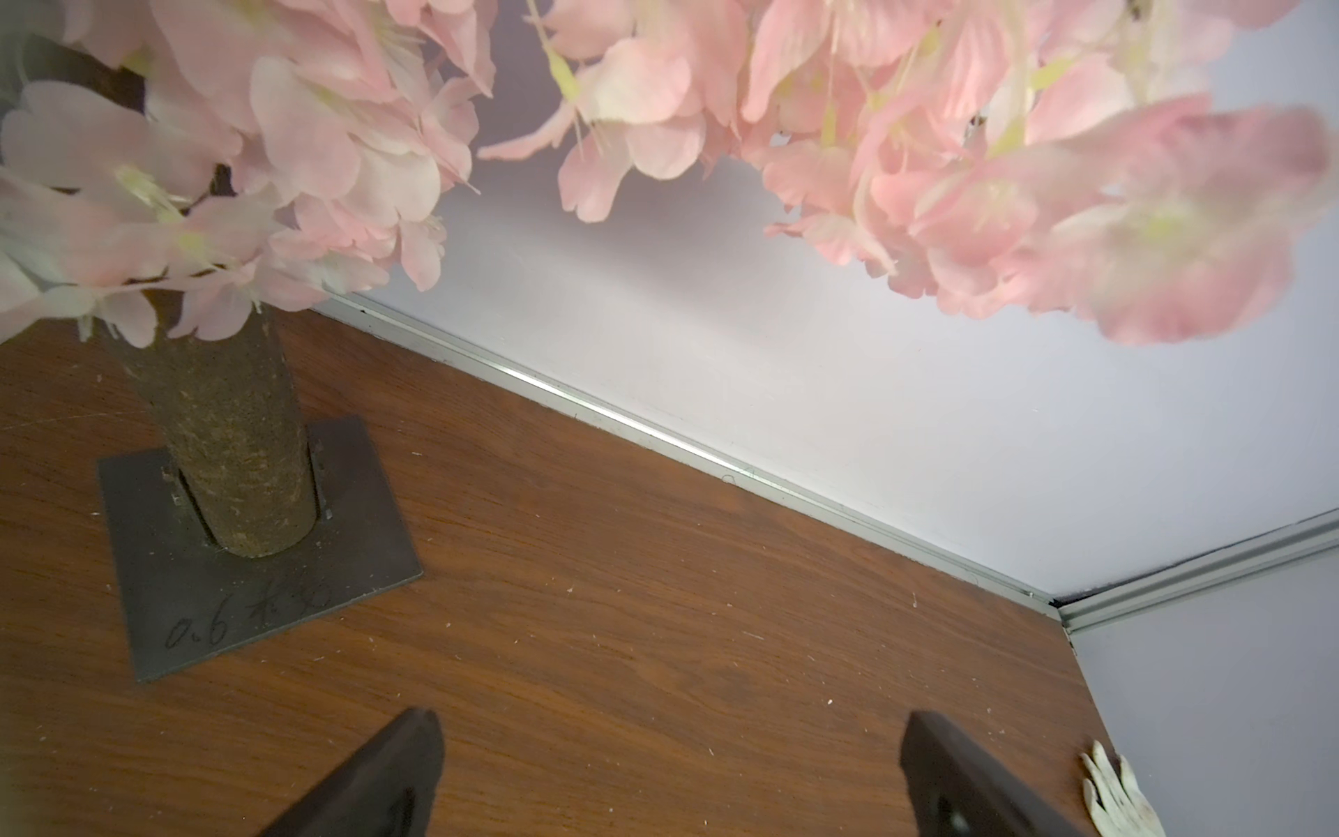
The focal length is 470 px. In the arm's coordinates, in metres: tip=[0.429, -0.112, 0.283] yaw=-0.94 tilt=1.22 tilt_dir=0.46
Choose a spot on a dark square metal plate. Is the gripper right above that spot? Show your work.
Dark square metal plate: at (206, 600)
Spot straight below the gripper: (481, 814)
Error right in the picture ≈ -0.179 m
Error up in the picture ≈ 0.090 m
Picture right, in the arm's axes = (cos(yaw), sin(yaw)) = (cos(-0.94), sin(-0.94)) = (0.590, -0.808)
Picture up, in the arm's axes = (-sin(yaw), cos(yaw)) = (0.808, 0.590)
Move = error right × picture right + error up × picture up = -0.179 × (0.590, -0.808) + 0.090 × (0.808, 0.590) = (-0.033, 0.198) m
New position = tip + move = (0.429, -0.112) + (-0.033, 0.198) = (0.396, 0.086) m
Distance to move = √((-0.033)² + 0.198²) = 0.201 m
Lined up (within 0.02 m)? 0.201 ≥ 0.02, so no
